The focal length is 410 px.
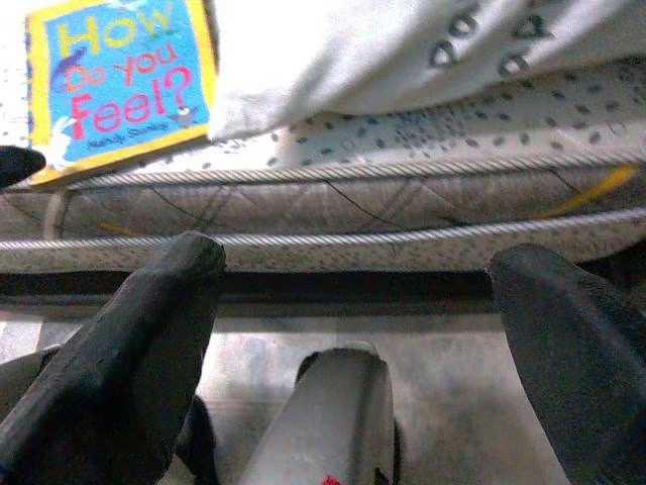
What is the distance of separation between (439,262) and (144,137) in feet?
0.944

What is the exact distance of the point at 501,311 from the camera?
0.329 feet

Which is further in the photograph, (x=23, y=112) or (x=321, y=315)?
(x=321, y=315)

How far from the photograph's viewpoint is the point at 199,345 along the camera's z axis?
8.4 cm

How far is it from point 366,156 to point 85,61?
0.270 metres

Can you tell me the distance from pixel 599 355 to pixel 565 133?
257 mm

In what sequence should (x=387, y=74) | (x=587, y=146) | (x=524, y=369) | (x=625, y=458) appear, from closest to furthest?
1. (x=625, y=458)
2. (x=524, y=369)
3. (x=387, y=74)
4. (x=587, y=146)

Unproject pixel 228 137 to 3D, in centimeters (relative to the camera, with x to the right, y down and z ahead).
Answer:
(-6.3, -6.8, 27.5)

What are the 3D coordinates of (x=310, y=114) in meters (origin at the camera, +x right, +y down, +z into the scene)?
(-0.008, -0.081, 0.265)

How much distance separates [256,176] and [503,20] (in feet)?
0.617

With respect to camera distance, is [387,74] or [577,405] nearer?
[577,405]

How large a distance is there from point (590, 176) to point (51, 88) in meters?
0.436

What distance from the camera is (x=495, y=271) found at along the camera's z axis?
10.1cm

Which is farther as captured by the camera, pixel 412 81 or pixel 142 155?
pixel 142 155

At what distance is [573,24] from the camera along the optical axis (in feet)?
0.680

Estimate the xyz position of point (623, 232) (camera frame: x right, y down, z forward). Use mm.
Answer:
(242, -6, 333)

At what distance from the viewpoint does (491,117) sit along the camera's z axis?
287mm

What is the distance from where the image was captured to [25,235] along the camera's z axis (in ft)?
1.300

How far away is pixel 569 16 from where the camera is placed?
0.205m

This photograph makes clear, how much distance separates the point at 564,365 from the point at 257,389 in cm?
64.9

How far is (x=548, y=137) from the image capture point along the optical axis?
276mm

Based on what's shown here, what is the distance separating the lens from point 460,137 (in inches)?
11.36

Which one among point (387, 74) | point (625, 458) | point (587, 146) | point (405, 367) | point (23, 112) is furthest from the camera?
point (405, 367)
